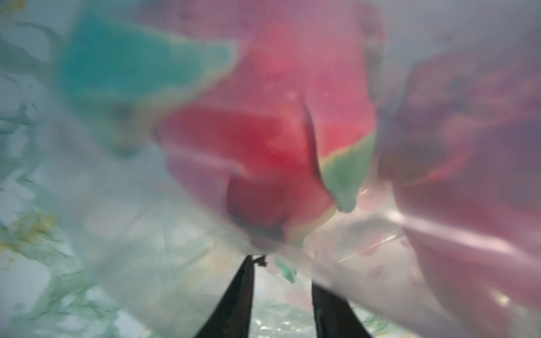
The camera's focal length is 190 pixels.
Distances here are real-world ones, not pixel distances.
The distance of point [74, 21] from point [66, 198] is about 10.9 centimeters.
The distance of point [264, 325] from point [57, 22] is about 25.4 centimeters.
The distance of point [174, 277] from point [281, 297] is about 9.2 centimeters.
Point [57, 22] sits 11.0 centimeters from the camera.
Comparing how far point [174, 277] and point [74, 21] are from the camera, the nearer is point [74, 21].
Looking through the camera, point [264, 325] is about 17.3 centimeters away.
